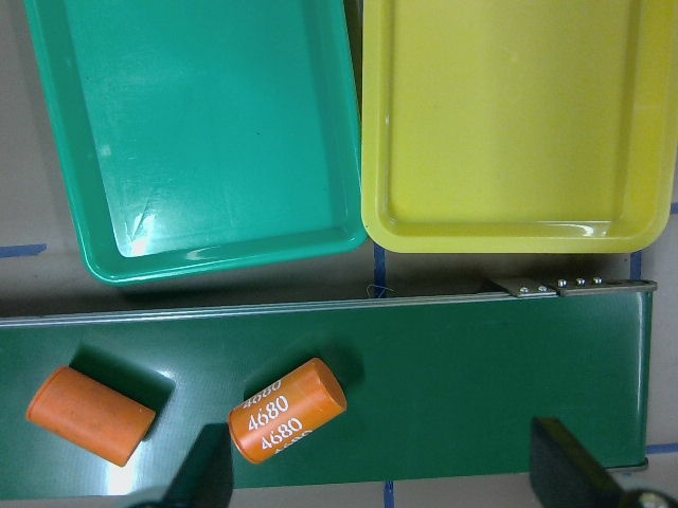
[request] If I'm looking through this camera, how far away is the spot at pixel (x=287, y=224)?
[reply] 44.0 cm
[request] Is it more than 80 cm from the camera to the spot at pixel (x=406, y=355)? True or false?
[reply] False
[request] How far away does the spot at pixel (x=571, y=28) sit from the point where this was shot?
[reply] 41.7 cm
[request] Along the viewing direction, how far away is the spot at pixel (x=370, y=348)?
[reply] 39.0 cm
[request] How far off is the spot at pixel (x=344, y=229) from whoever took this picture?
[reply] 43.4 cm
